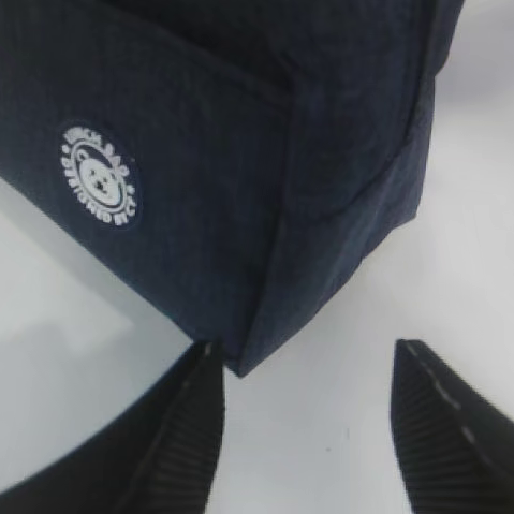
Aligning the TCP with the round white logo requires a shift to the left.
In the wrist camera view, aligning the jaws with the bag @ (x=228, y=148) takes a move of 0.8 in to the left and 1.8 in up.
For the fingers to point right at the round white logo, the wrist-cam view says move up.
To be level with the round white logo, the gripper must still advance 2.7 in.
